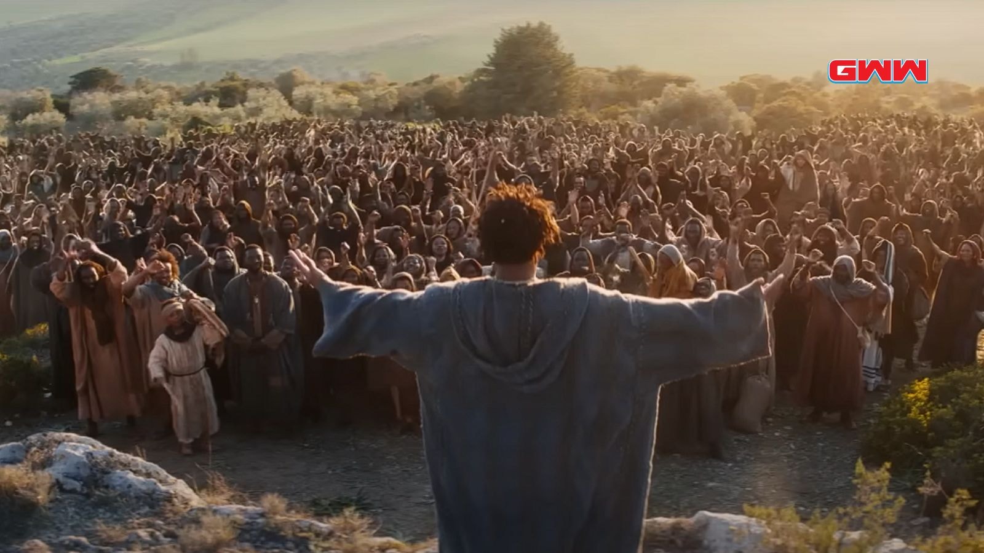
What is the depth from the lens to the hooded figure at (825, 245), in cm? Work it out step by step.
Edge pixels: (828, 223), (828, 265)
Physical size parallel to the image plane: about 38.8 cm
Size in pixels = 265 - 223 = 42 px
Focal length: about 1080 px
Depth = focal length * physical size / size in pixels = 1080 * 38.8 / 42 = 997.7 cm
